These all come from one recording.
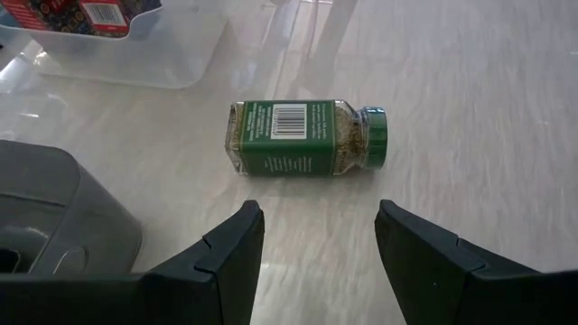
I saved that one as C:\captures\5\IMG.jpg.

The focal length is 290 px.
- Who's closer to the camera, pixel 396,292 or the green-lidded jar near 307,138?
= pixel 396,292
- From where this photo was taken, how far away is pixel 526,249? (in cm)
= 19.2
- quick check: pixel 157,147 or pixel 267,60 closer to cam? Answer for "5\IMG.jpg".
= pixel 157,147
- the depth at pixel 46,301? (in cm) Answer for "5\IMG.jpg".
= 3.6
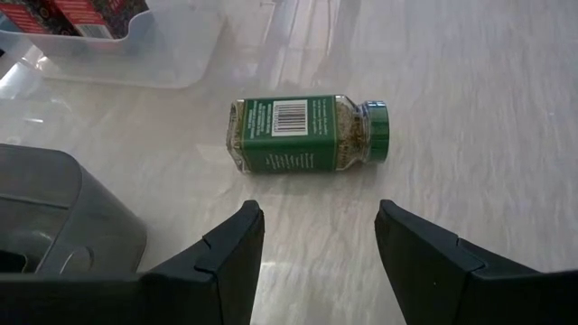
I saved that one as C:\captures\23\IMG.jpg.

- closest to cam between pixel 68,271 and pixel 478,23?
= pixel 68,271
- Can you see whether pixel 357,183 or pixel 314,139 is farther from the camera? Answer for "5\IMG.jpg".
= pixel 357,183
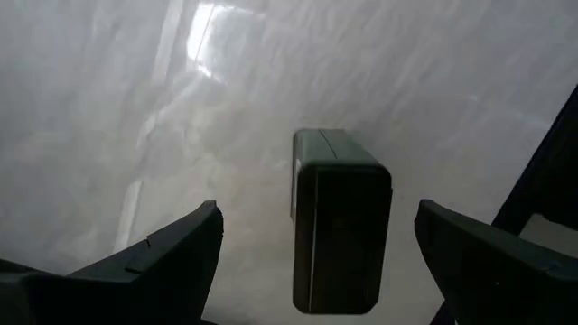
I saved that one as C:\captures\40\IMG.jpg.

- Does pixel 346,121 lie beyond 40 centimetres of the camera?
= No.
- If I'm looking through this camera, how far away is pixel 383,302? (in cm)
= 21.2
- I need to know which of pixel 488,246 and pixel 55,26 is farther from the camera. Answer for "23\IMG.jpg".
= pixel 55,26
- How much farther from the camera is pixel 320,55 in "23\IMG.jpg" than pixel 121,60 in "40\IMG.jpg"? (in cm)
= 11.9
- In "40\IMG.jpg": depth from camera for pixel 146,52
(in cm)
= 16.0
